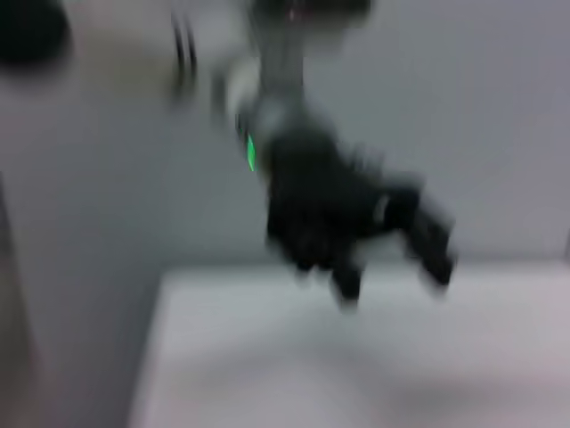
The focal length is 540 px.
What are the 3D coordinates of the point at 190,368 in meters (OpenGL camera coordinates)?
(-0.098, -0.150, -0.529)

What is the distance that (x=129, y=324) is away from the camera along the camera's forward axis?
76.8 centimetres

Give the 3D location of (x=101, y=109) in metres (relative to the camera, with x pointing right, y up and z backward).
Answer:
(-0.232, 0.130, -0.665)

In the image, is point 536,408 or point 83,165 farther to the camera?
point 83,165

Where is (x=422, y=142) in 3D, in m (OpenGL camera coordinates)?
(0.174, 0.097, -0.715)

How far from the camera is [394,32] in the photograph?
66.2 cm

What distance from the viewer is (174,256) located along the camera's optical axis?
0.738 m

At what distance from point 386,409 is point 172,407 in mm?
188

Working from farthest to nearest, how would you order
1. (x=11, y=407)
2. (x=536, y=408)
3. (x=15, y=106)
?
(x=11, y=407), (x=15, y=106), (x=536, y=408)

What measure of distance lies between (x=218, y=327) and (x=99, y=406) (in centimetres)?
33.7

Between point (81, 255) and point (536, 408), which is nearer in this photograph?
point (536, 408)

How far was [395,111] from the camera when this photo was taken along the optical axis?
697 millimetres

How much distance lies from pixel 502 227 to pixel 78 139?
58.2 centimetres

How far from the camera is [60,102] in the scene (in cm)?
65.8

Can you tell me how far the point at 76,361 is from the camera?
0.784 m

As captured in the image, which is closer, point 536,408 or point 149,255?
point 536,408

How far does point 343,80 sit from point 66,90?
337mm

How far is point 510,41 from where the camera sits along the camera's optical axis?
2.227 ft

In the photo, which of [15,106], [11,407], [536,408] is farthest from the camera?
[11,407]

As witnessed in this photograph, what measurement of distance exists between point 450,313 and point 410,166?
0.201 meters

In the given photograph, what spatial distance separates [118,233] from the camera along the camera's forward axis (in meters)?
0.721

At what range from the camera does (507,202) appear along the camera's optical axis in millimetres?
756

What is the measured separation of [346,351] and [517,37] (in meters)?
0.443
